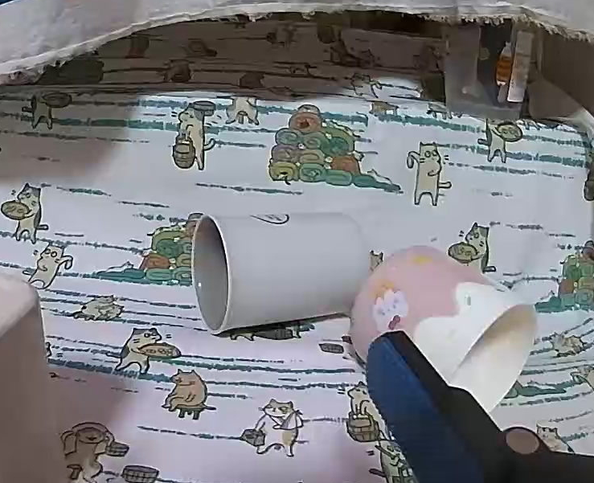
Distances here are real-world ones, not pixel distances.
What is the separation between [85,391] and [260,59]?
0.38m

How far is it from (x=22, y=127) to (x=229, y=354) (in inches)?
10.24

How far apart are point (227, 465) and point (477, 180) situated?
0.30 metres

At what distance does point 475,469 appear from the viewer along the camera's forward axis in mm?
72

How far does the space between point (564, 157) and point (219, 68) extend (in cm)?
34.7

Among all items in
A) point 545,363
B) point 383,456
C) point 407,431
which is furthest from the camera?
point 545,363

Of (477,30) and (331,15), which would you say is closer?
(477,30)

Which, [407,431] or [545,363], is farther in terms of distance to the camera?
[545,363]

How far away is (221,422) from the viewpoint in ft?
0.83

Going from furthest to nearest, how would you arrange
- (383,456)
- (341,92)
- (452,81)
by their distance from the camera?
(341,92), (452,81), (383,456)

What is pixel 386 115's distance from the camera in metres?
0.39

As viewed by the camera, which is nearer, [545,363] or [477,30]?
[545,363]

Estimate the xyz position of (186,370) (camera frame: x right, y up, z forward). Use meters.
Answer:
(-0.064, -0.080, 0.290)

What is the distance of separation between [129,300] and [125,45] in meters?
0.30

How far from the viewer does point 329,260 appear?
33.6 centimetres

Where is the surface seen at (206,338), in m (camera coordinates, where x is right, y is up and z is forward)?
(-0.059, -0.066, 0.326)

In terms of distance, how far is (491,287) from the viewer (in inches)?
9.99

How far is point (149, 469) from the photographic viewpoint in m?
0.21

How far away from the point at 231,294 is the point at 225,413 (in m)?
0.07

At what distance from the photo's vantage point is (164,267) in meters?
0.40

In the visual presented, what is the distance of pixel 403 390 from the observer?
0.10 metres

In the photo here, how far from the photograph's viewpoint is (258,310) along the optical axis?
315mm

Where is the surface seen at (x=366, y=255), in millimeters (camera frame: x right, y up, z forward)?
(50, -10, 355)
